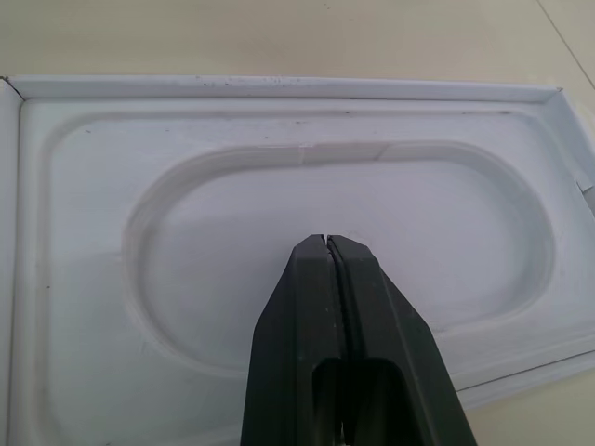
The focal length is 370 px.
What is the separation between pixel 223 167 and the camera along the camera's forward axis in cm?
10.5

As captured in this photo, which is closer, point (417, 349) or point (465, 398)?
point (417, 349)

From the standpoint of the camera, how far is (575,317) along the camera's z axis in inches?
4.53

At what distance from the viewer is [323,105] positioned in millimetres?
119

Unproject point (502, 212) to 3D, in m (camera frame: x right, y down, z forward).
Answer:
(0.075, -0.004, 0.129)

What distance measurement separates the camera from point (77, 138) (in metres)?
0.096

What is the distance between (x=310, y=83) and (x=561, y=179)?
0.342 ft

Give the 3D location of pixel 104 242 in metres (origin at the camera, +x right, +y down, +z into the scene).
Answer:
(-0.046, 0.005, 0.089)

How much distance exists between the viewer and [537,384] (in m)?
0.104

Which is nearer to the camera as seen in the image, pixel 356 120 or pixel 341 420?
pixel 341 420

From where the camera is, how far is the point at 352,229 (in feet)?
0.363

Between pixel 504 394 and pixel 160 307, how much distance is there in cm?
9.5

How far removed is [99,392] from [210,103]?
8.0 cm

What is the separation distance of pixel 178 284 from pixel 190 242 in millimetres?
11

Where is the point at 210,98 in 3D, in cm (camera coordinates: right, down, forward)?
(-2.4, -3.7, 10.9)

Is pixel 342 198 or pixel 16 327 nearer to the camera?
pixel 16 327

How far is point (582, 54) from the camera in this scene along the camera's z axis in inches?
7.92

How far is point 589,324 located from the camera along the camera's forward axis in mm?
115

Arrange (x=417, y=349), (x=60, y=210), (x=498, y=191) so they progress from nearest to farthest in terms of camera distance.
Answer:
(x=417, y=349) < (x=60, y=210) < (x=498, y=191)

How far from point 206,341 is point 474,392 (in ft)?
0.238

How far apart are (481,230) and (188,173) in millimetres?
97

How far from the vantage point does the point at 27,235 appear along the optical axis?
8.4cm

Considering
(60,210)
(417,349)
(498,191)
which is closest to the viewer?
(417,349)
